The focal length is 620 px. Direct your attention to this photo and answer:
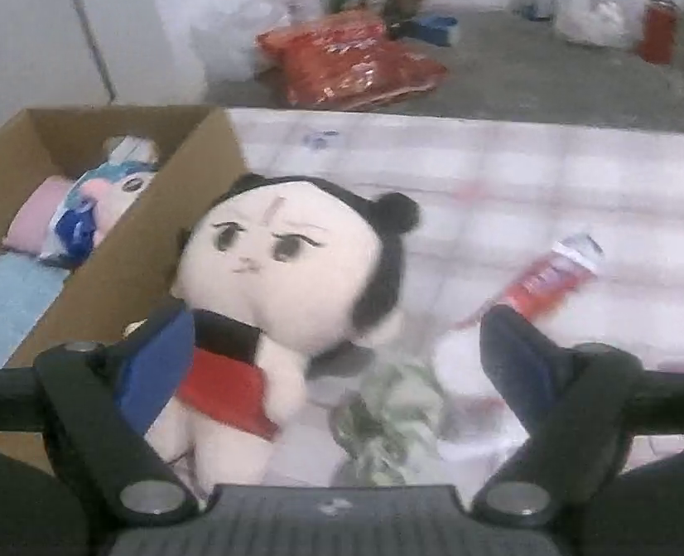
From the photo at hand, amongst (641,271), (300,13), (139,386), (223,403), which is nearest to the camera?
(139,386)

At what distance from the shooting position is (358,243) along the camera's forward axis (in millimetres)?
397

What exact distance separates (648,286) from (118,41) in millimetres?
1630

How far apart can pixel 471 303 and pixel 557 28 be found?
4.489 ft

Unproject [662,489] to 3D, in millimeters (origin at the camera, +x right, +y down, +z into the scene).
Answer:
(33, 23, 56)

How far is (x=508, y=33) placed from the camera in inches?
62.47

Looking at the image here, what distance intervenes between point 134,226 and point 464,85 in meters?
1.185

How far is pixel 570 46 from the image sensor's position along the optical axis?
1.476m

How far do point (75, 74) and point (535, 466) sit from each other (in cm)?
182.6

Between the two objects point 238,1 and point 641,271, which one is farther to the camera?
point 238,1

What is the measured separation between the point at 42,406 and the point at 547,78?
1.506 metres

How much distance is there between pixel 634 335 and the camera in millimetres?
404

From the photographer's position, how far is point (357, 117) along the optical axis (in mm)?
672

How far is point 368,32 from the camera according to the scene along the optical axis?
4.911ft

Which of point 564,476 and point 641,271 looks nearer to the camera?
point 564,476

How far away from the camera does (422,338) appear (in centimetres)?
44.8

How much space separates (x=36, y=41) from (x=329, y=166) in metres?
1.281

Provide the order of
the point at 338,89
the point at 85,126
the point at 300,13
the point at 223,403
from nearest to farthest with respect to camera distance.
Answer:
the point at 223,403
the point at 85,126
the point at 338,89
the point at 300,13

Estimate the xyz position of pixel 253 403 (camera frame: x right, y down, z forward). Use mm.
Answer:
(-51, 73, 351)

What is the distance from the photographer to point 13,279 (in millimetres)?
574

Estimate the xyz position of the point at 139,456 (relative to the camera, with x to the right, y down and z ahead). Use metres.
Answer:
(-0.023, 0.021, 0.066)

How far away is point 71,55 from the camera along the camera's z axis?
5.156 ft

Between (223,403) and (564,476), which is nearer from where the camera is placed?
(564,476)
